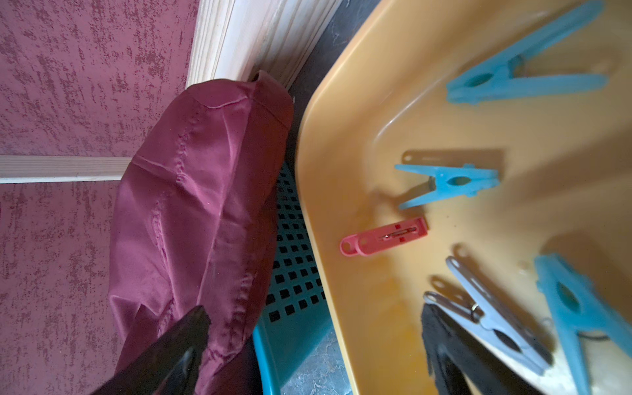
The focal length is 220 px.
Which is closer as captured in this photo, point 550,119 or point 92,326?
point 550,119

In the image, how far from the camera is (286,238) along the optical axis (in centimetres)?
19.4

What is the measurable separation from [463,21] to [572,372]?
152 mm

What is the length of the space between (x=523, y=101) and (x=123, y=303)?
37.1 centimetres

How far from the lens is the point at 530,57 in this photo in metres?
0.104

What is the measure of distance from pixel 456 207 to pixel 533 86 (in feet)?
0.209

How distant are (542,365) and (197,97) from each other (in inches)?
10.05

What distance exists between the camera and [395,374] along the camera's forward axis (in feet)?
0.435

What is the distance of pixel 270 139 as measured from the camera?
0.437 feet

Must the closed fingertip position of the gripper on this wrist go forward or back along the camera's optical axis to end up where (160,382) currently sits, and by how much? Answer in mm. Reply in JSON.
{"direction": "back", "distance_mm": 27}

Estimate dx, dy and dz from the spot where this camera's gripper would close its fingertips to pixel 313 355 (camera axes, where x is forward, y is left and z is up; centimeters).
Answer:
(16.9, -0.1, -13.0)

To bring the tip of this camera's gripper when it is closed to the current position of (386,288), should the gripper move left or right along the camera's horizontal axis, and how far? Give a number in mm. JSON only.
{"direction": "right", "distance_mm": 51}

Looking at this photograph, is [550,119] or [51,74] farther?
[51,74]

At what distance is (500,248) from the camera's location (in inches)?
4.65

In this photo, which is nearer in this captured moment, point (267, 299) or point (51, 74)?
point (267, 299)

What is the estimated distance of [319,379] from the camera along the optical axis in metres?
0.257

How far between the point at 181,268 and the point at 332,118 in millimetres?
143

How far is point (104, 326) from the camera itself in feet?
2.028

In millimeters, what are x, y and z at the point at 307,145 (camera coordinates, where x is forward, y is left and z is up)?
(150, 3, 30)

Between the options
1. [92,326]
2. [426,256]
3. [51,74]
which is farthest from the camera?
[92,326]

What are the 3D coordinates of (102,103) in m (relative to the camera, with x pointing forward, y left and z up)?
(0.537, 0.510, 0.202)

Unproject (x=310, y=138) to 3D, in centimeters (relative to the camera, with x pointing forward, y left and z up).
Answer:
(14.8, 0.1, 3.4)

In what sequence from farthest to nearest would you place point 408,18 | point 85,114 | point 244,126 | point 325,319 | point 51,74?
point 85,114 → point 51,74 → point 325,319 → point 244,126 → point 408,18

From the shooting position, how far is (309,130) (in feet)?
0.479

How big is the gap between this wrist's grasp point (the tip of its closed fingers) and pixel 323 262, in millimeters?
45

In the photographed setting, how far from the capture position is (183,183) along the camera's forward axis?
0.172 meters

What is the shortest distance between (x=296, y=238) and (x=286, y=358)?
8.7 centimetres
